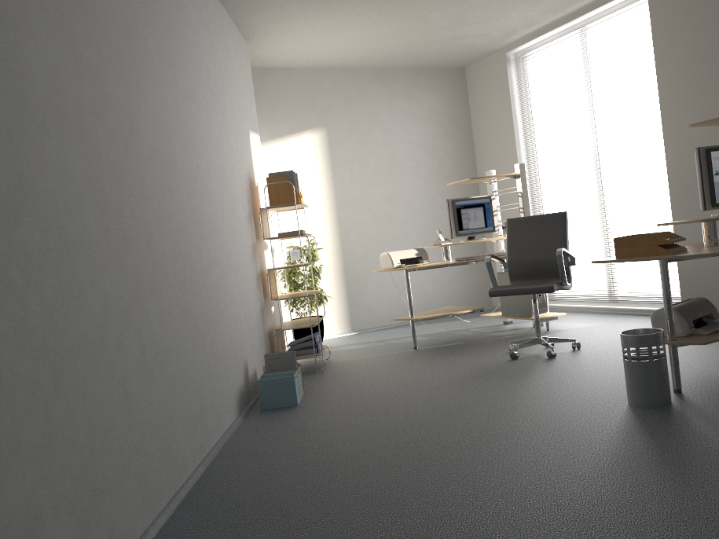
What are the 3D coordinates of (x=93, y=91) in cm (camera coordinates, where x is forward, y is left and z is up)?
(261, 100, 67)

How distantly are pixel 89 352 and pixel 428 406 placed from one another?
88.0 inches

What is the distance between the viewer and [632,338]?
11.4ft

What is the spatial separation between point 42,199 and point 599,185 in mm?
5865

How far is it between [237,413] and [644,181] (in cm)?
444

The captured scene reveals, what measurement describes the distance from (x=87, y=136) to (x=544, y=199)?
6.15 metres

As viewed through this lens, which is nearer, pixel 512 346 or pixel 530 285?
pixel 530 285

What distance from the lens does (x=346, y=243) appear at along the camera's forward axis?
25.7 ft

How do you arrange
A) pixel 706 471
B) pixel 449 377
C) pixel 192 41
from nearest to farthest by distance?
pixel 706 471 → pixel 192 41 → pixel 449 377

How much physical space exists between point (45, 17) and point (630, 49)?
5658mm

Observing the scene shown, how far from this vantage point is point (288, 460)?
11.0ft

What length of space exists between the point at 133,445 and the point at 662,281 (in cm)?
272

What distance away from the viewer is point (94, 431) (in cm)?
228

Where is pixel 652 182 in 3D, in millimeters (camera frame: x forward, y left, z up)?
(6459, -2731, 809)

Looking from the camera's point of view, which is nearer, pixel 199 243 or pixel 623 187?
pixel 199 243

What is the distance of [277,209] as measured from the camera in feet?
19.5

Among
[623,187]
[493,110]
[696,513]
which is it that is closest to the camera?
[696,513]

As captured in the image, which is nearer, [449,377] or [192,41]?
[192,41]

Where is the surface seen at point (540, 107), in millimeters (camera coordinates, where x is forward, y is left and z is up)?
(7521, -1960, 1760)

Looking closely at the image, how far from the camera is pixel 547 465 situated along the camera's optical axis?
283 centimetres

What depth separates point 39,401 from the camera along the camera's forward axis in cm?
195

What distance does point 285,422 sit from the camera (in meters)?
4.12

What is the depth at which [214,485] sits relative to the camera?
3.11m
